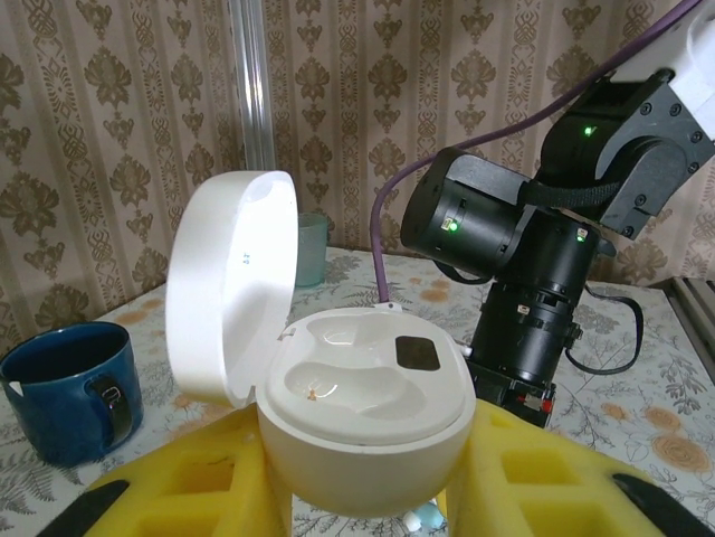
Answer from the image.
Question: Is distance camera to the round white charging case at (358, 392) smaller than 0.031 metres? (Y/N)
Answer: N

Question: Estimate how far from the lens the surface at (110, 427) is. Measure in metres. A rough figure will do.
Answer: ~0.32 metres

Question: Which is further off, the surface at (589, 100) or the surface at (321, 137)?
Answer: The surface at (321, 137)

